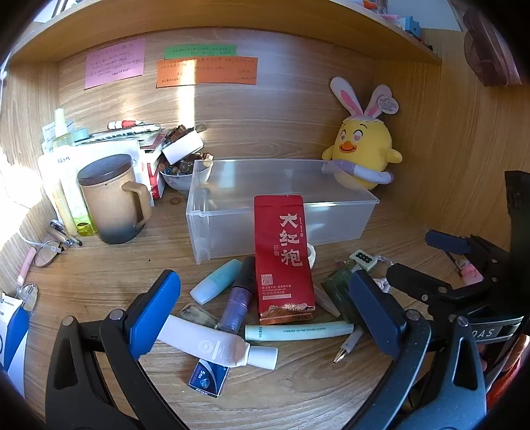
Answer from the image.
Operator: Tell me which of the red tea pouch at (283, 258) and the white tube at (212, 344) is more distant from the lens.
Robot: red tea pouch
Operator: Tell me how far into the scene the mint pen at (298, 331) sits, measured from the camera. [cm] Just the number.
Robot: 16.4
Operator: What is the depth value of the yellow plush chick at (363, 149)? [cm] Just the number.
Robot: 36.0
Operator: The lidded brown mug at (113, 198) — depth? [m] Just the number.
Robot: 0.214
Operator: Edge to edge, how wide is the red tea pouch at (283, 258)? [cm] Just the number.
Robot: 5.0
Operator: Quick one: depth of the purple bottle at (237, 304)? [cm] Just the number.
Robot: 17.8
